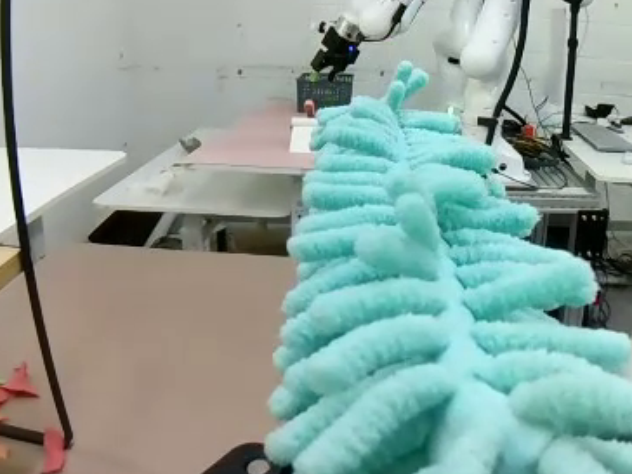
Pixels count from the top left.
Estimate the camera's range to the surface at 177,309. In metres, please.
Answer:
roughly 0.66 metres
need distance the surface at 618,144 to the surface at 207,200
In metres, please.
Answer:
roughly 1.32 metres
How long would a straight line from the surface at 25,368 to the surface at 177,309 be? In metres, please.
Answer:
roughly 0.19 metres
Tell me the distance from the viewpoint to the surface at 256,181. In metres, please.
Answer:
roughly 1.97 metres
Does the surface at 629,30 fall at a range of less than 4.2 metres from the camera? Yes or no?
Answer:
yes
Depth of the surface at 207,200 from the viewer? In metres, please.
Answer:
roughly 1.81 metres
